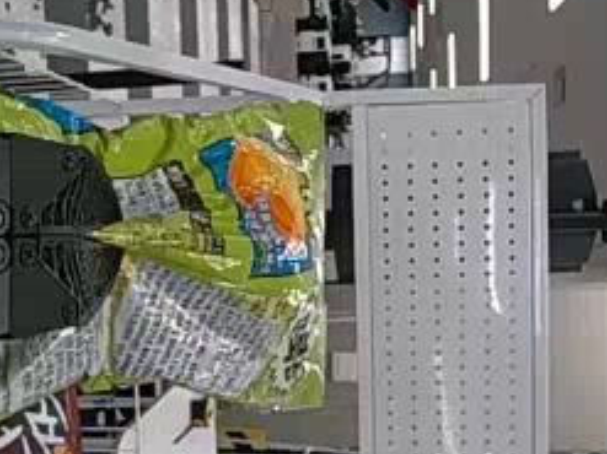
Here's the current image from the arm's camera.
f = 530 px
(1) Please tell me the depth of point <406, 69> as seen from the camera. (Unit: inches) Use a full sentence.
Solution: Looking through the camera, point <406, 69> is about 292.2 in away.
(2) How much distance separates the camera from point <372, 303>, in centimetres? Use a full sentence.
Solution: In this image, the depth of point <372, 303> is roughly 56.9 cm.
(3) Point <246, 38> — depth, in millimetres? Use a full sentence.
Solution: The camera is separated from point <246, 38> by 5706 mm.
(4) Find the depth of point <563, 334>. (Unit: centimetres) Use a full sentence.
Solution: Point <563, 334> is at a depth of 210.2 cm.
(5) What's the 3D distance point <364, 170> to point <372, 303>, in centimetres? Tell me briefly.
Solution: Straight-line distance, point <364, 170> to point <372, 303>: 14.1 cm.
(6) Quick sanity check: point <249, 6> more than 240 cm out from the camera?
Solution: yes
